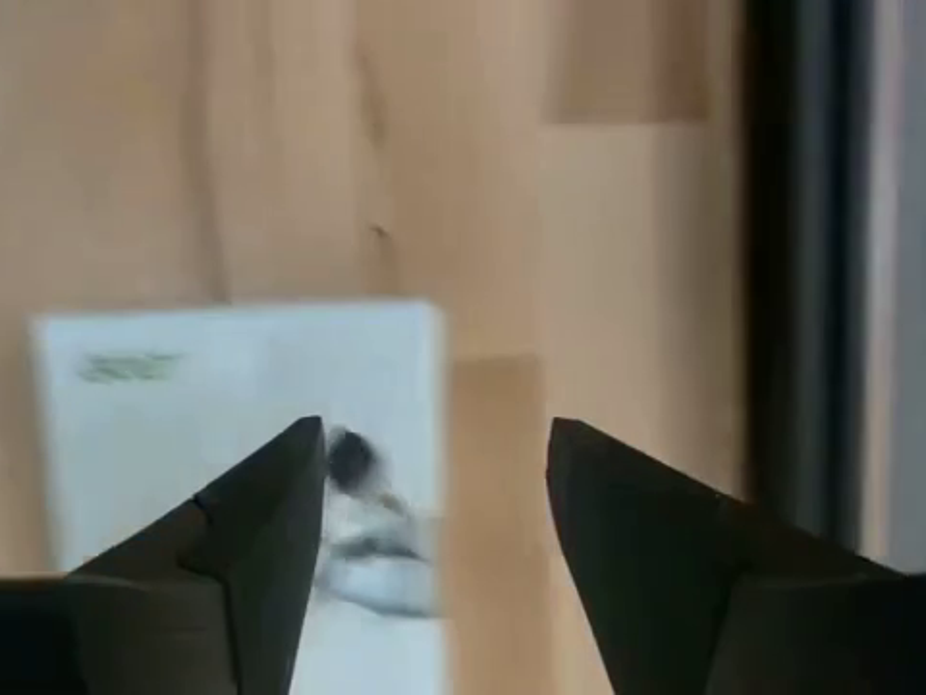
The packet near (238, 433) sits 62 mm from the gripper's fingertips.
